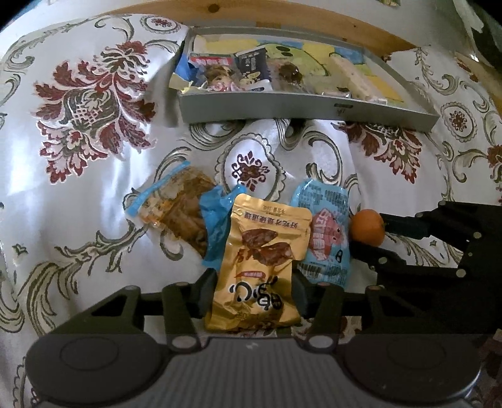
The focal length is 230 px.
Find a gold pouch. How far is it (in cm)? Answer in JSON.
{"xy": [262, 266], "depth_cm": 15.0}
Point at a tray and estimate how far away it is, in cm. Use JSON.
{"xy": [298, 110], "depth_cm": 22.0}
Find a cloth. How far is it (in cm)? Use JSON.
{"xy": [94, 194], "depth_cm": 15.5}
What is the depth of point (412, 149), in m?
0.234
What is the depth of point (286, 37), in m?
0.341
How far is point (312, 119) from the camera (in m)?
0.233
